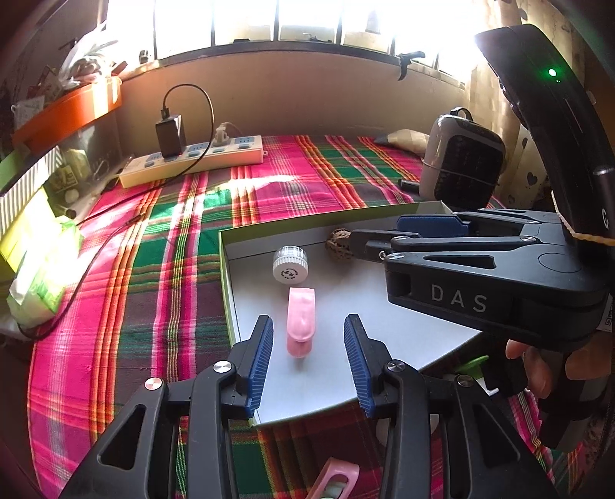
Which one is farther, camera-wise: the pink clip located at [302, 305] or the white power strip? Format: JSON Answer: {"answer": "white power strip"}
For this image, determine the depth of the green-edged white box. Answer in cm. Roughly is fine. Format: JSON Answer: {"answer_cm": 14}
